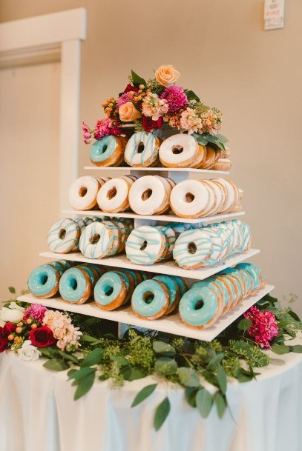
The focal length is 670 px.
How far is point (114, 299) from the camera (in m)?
1.47
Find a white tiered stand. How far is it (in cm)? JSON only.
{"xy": [158, 268], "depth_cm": 143.6}
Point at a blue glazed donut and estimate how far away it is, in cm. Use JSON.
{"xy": [150, 299], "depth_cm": 148.4}
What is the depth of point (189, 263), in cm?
140.6
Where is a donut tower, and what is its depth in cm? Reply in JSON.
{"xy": [153, 224], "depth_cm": 155.3}
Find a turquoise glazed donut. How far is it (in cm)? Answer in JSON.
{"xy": [199, 307], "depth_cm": 143.8}
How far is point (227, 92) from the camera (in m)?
2.00
